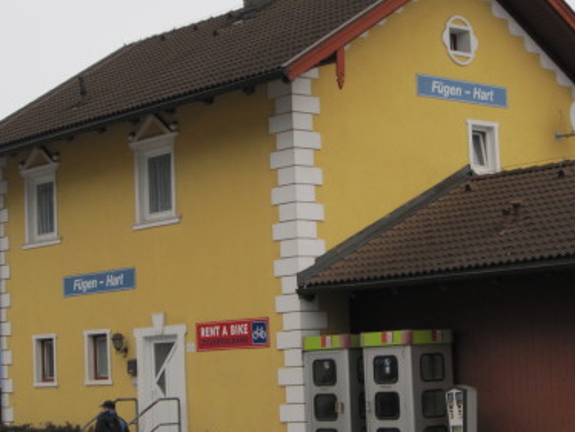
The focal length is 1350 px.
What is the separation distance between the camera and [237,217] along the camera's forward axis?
22.5m

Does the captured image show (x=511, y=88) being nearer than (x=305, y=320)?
No

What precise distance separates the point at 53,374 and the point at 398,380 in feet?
31.8

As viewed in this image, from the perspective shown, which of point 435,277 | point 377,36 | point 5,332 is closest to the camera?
point 435,277

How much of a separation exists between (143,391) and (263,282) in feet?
12.5

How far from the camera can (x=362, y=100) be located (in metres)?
22.6

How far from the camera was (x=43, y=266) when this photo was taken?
2707 cm

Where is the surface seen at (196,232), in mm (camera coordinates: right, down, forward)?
(-1578, 292, 23274)

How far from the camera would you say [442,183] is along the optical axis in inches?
935

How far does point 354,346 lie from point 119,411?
6112 mm

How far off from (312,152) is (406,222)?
2.00m

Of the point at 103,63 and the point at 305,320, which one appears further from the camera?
the point at 103,63

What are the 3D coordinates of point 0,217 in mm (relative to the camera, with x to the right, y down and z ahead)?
(-6030, 33, 28438)

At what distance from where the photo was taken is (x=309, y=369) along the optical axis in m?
21.1

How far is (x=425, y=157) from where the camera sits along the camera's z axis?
2353cm

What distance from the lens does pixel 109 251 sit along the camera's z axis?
2527cm

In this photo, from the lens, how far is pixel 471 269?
19.0 metres

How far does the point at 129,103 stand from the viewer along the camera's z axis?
2353 cm

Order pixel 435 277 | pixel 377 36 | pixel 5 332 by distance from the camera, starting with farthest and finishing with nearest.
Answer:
pixel 5 332, pixel 377 36, pixel 435 277

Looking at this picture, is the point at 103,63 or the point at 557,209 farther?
the point at 103,63

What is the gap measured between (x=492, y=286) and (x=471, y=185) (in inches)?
130

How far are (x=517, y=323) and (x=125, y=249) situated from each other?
8.27 meters

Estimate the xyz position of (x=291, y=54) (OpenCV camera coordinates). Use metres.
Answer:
(0.06, -2.48, 20.75)
